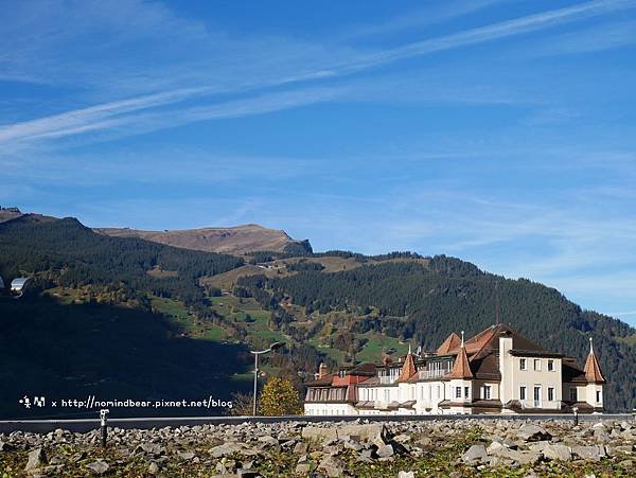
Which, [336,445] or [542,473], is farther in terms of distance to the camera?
[336,445]

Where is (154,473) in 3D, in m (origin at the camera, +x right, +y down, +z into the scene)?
(-5.74, 8.21, 34.84)

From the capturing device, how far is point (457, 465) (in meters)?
33.9

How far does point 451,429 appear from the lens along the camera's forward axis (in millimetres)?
51906

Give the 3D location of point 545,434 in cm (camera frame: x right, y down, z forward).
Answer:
(978, 839, 4275)

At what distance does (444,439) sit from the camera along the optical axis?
145 ft

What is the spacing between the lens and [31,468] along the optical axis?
3622 cm

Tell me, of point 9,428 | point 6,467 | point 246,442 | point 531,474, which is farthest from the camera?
point 9,428

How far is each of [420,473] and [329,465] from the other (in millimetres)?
3046

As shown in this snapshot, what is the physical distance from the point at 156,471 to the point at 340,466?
695 cm

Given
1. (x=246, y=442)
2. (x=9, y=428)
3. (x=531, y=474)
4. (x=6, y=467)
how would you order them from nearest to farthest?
(x=531, y=474), (x=6, y=467), (x=246, y=442), (x=9, y=428)

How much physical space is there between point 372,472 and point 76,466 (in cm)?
1143

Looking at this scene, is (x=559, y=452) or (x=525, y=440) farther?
(x=525, y=440)

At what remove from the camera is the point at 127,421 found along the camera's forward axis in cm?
5606

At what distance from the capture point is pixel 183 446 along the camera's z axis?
147 ft

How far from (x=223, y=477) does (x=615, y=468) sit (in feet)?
42.0

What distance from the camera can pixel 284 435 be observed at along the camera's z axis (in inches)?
1860

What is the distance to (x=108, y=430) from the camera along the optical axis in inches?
2078

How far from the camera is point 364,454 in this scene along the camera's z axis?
35781 mm

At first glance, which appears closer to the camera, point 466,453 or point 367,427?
point 466,453

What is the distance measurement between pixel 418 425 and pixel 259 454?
67.7ft

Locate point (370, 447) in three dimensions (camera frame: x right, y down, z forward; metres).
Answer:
(1.96, 7.79, 37.09)

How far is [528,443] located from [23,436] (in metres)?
24.9
